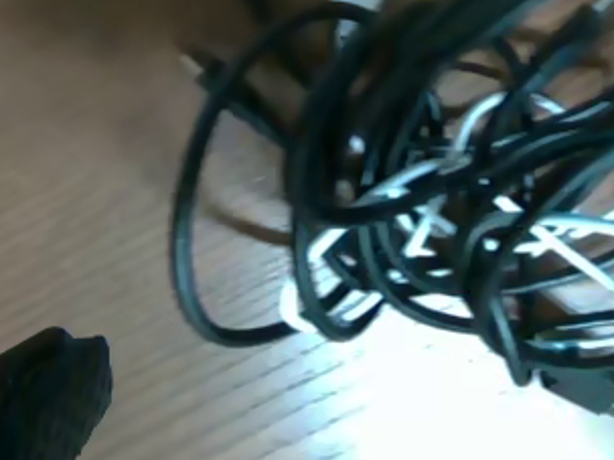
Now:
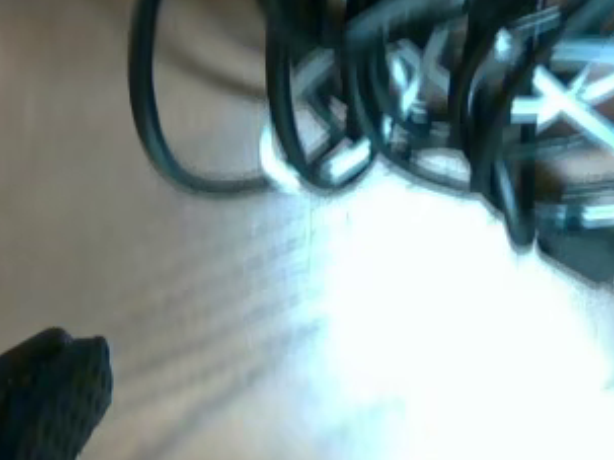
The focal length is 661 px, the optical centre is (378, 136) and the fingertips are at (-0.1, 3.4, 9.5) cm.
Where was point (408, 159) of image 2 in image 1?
[412, 297]
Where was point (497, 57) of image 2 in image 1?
[494, 214]
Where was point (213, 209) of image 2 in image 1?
[235, 353]
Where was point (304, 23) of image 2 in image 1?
[323, 198]
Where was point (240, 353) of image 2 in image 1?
out of view
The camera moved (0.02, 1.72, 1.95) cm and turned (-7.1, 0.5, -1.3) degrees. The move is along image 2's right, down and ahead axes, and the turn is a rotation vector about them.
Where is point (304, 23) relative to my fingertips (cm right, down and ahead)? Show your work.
Same point in image 1: (323, 198)
Lens distortion: small
Corrected for the turn = (323, 198) rotated by (7.1, -0.5, 1.3) degrees = (317, 115)
Disparity in y = 115 - 23 = 92 px
Pixels from centre = 115 - 136 = -21 px
Depth = (focal length * move down - pixels from centre * move ahead) / disparity = (661 * 1.72 - (-21) * 1.95) / 92 = (1136.92 - (-40.95)) / 92 = 1177.87 / 92 = 12.8 cm
Right of the camera = (x - centre x) * depth / focal length = (304 - 378) * 12.8 / 661 = -1.4 cm
Down from the camera = (y - centre y) * depth / focal length = (23 - 136) * 12.8 / 661 = -2.2 cm
Offset = (right, down, depth) - fingertips = (-1.4, -2.2, 12.8) - (-0.1, 3.4, 9.5) = (-1.3, -5.6, 3.3) cm
Between the fingers? no
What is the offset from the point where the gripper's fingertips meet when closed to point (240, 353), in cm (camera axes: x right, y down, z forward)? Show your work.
Same point in image 1: out of view, so can't triangulate
Estimated depth ~ 20.1 cm
Right of the camera = (x - centre x) * depth / focal length = (240 - 378) * 20.1 / 661 = -4.2 cm
Down from the camera = (y - centre y) * depth / focal length = (353 - 136) * 20.1 / 661 = 6.6 cm
Offset = (right, down, depth) - fingertips = (-4.2, 6.6, 20.1) - (-0.1, 3.4, 9.5) = (-4.1, 3.2, 10.6) cm
Between the fingers? no
